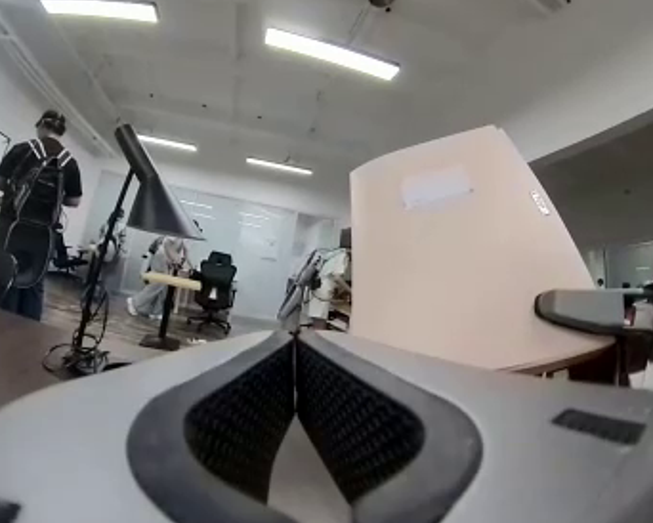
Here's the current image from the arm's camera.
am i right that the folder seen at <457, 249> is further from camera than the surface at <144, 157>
No
